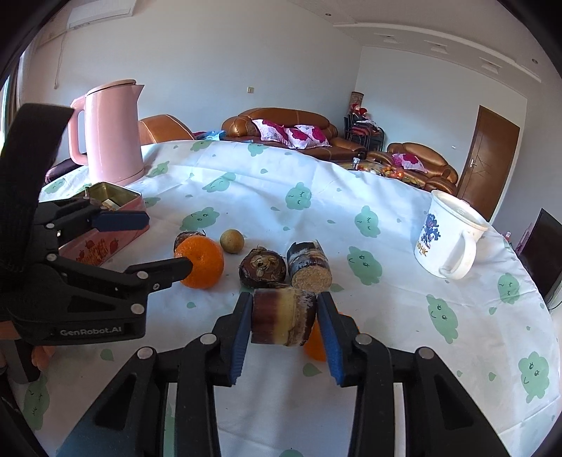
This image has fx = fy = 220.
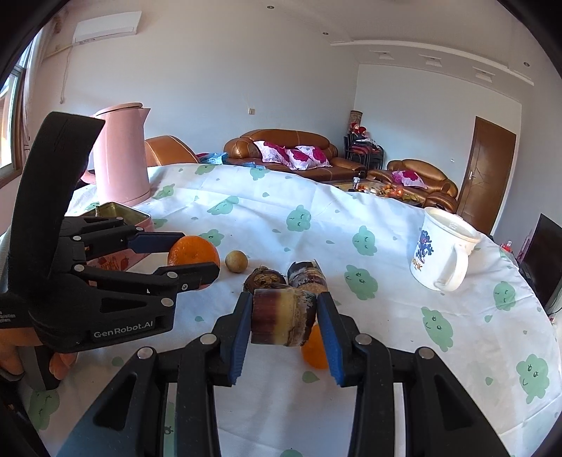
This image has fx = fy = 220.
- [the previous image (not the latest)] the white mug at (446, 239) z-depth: 213 mm
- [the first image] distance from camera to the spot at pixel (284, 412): 109 mm
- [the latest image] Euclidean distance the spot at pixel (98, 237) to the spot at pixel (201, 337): 120 mm
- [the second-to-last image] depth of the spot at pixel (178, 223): 262 mm
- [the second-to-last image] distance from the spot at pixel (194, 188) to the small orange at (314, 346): 328 mm
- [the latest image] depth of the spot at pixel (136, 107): 307 mm
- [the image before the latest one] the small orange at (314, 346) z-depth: 138 mm
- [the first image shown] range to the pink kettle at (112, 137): 287 mm
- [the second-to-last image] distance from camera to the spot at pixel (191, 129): 2177 mm
